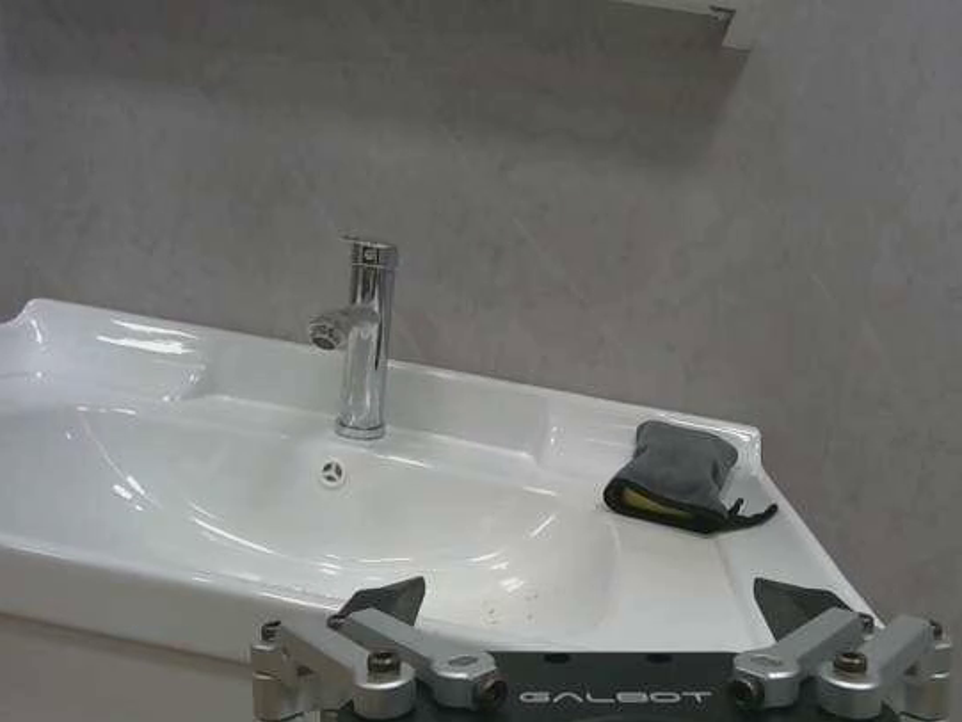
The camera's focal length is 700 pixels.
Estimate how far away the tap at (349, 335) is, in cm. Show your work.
Actual size: about 19.3 cm
Edges: (342, 435), (357, 238)
Apparent size = sqrt((357 - 342)^2 + (435 - 238)^2) = 198 px
Depth = focal length * actual size / apparent size = 700 * 19.3 / 198 = 68.2 cm
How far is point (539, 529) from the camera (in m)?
0.599
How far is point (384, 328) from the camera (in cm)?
67.2
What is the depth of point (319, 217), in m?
0.730
